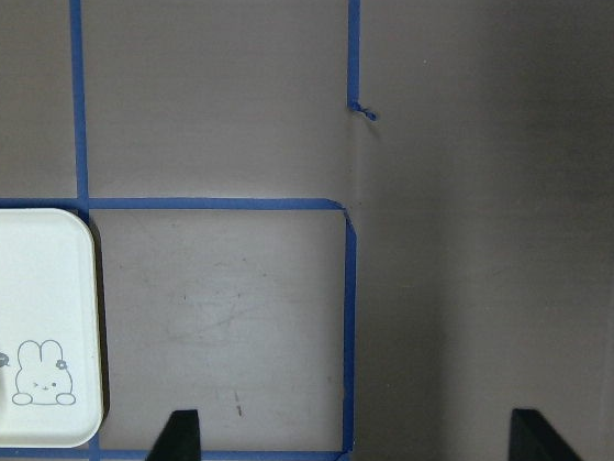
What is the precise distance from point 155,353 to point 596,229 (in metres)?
0.417

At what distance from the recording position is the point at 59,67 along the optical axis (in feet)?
1.476

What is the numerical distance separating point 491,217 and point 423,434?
0.212m

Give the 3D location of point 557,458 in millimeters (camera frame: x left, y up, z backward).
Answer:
(-58, -53, -116)

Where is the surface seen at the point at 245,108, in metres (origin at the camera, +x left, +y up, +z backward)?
(0.054, 0.107, -0.449)

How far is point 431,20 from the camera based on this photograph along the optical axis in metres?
0.436

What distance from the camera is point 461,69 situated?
1.440 feet

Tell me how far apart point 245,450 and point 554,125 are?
408 mm

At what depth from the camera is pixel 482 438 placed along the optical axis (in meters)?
0.473

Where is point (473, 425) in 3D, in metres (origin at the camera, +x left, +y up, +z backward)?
(-0.156, -0.182, -0.471)

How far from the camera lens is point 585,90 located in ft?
1.435

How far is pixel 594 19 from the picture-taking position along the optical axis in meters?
0.431

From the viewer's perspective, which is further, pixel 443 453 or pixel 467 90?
pixel 443 453

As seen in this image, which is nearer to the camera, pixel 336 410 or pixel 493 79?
pixel 493 79

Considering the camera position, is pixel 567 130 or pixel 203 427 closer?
pixel 567 130

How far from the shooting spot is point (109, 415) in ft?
1.582

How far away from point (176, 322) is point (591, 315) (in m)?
0.380

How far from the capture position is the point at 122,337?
47.4cm

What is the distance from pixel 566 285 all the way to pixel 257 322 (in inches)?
11.13

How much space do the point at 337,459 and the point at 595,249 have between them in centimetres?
30.6

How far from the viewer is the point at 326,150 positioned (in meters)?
0.450
